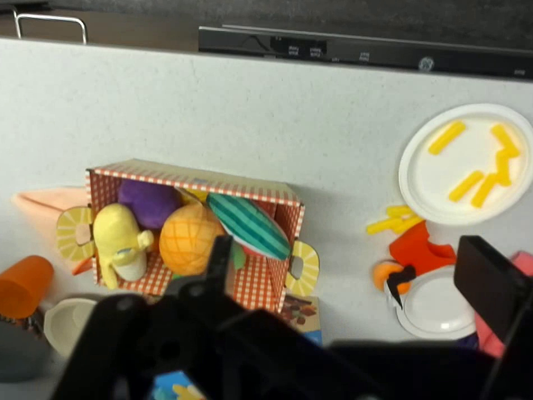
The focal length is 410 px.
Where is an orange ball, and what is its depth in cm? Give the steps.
Pixel: (191, 229)
Edge pixels: (171, 270), (205, 207)
Span in pixels = √((205 − 171)² + (270 − 207)²) = 72 px
True span ≈ 9.2 cm
Distance from the camera = focal length × true span / span in pixels = 410 × 9.2 / 72 = 52.4 cm
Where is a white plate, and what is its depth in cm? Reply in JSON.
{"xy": [433, 173], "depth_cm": 56.5}
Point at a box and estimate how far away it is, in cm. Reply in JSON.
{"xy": [258, 285], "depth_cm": 60.8}
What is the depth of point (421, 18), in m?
1.29
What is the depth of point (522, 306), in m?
0.10
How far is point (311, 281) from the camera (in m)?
0.53
